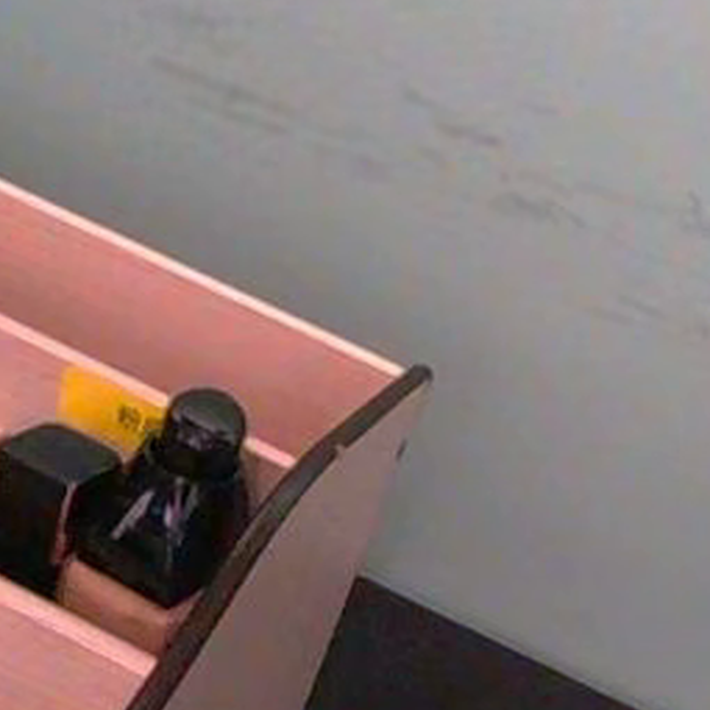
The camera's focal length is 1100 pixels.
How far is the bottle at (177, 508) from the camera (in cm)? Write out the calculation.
True size ≈ 4.2 cm
Edge pixels: (125, 584), (244, 412)
Size in the image = √((244 − 125)² + (584 − 412)²) = 209 px
Depth = focal length × true size ÷ size in the image = 1100 × 4.2 ÷ 209 = 22.1 cm
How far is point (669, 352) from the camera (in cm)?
39.8
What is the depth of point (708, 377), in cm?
39.7
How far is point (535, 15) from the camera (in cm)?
37.1
